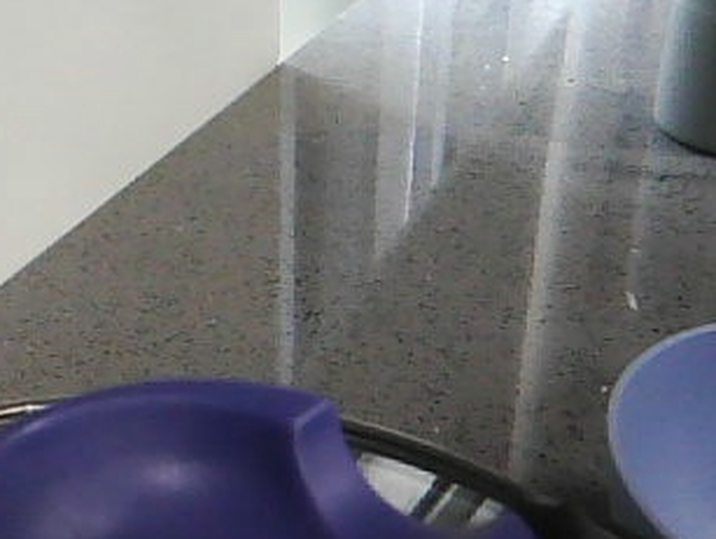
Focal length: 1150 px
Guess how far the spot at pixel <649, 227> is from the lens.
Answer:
57.6cm
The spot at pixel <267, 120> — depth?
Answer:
66.6cm
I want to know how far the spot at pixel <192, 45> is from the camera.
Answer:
62.4cm
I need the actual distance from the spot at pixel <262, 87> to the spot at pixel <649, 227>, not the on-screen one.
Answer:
25.5cm
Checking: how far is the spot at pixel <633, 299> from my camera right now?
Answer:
51.9cm
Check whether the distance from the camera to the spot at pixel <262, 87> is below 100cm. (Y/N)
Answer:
Y
